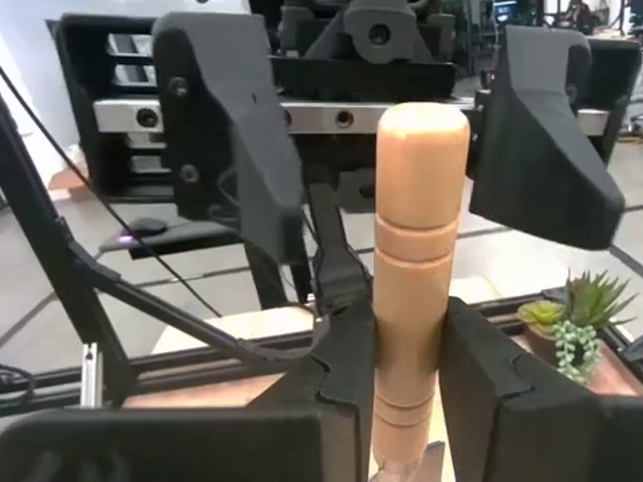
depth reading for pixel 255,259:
1170 mm
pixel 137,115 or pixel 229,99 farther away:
pixel 137,115
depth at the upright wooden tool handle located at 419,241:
80 mm
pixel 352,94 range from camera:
146 mm
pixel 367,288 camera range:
625 mm
